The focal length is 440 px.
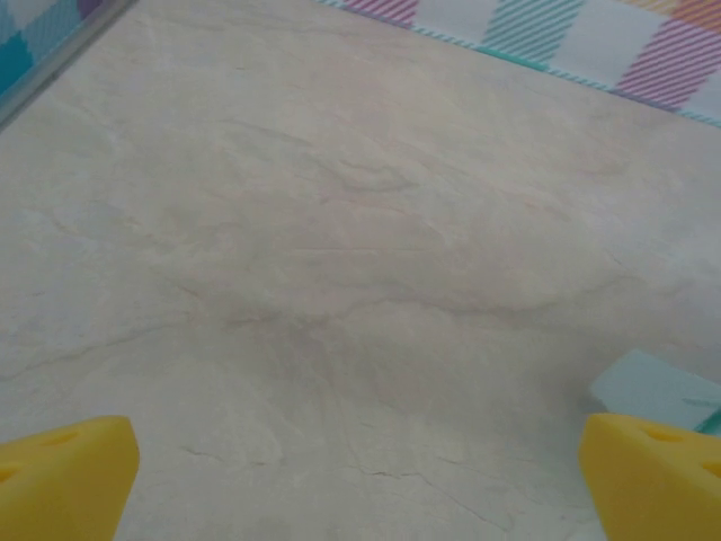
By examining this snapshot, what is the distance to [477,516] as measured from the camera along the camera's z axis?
258 mm

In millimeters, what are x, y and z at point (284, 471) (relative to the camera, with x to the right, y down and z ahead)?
(-40, 115, 253)

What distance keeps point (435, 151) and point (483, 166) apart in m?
0.05

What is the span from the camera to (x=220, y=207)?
340mm

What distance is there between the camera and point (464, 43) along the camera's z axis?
535mm

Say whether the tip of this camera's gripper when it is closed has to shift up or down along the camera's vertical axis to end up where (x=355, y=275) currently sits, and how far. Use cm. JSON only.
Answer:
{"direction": "up", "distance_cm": 3.3}

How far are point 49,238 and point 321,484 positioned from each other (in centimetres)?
24.6

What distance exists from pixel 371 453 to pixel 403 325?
0.09m

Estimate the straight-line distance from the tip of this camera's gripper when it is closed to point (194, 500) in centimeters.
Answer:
19.2

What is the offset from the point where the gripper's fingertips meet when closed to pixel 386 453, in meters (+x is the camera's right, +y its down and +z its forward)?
(0.019, 0.075, 0.176)

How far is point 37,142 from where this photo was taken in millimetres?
342

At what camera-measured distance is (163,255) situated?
31.1cm

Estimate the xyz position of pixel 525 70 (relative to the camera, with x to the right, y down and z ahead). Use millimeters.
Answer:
(200, -235, 512)

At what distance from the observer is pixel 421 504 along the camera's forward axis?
25.7 cm

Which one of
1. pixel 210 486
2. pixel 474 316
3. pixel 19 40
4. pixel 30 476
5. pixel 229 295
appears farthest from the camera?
pixel 19 40

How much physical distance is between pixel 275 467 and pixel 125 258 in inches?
6.84

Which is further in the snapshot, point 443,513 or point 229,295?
point 229,295

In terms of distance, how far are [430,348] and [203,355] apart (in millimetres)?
152

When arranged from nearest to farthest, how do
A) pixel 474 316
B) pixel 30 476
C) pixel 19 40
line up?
pixel 30 476
pixel 474 316
pixel 19 40

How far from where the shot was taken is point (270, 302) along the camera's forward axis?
1.005 ft

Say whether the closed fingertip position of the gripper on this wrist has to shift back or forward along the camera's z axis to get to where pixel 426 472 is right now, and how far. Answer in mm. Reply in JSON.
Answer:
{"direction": "forward", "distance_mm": 174}

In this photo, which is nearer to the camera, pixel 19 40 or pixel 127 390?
pixel 127 390

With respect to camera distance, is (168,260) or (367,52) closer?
(168,260)

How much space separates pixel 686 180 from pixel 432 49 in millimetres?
307

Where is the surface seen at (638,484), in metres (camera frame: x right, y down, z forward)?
(0.050, 0.037, 0.077)

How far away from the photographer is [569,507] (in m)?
0.27

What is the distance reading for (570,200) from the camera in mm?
412
